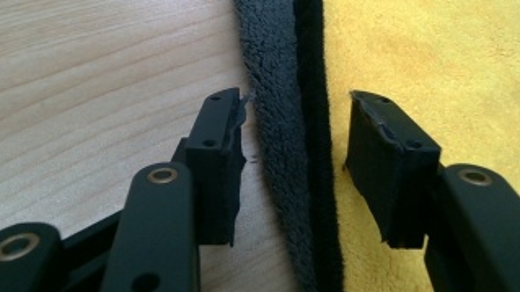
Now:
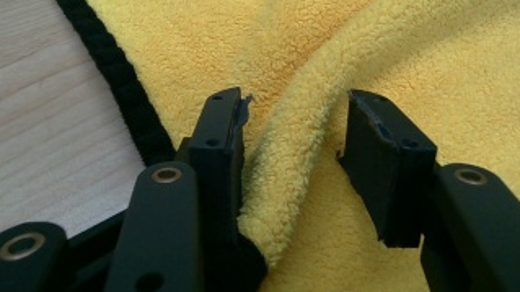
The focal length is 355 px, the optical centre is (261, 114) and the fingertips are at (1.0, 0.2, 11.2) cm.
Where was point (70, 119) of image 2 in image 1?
[20, 145]
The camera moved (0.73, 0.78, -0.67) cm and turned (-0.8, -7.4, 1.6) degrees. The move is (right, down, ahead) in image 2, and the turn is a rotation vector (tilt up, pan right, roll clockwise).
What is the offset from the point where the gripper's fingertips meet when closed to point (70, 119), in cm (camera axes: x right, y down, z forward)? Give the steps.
Same point in image 1: (20, 145)
Lens distortion: small
Without the rotation = (20, 145) rotated by (0.8, 7.4, -1.6) degrees = (83, 144)
Parallax in y = 144 - 119 = 25 px
Pixels from centre = 144 - 114 = 30 px
Depth = (focal length * move down - pixels from centre * move ahead) / parallax = (355 * 0.78 - 30 * (-0.67)) / 25 = (276.9 - (-20.1)) / 25 = 297 / 25 = 11.9 cm
Right of the camera = (x - centre x) * depth / focal length = (70 - 261) * 11.9 / 355 = -6.4 cm
Down from the camera = (y - centre y) * depth / focal length = (119 - 114) * 11.9 / 355 = 0.2 cm
From the fingertips = (right, down, depth) - fingertips = (-6.4, 0.2, 11.9) - (1.0, 0.2, 11.2) = (-7.4, 0.0, 0.7) cm
Between the fingers? no
